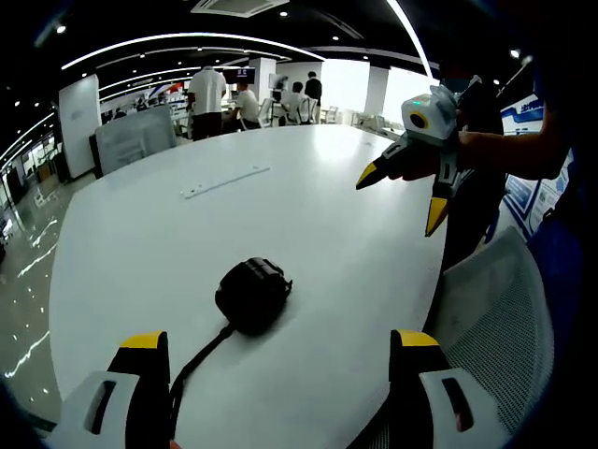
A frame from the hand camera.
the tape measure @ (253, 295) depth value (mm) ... 205
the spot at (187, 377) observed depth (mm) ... 170
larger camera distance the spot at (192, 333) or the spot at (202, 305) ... spot at (202, 305)
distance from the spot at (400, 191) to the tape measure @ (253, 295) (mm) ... 621
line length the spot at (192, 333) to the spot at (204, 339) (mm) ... 18
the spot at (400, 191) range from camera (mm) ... 596
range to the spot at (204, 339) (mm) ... 213
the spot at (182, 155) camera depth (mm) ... 717
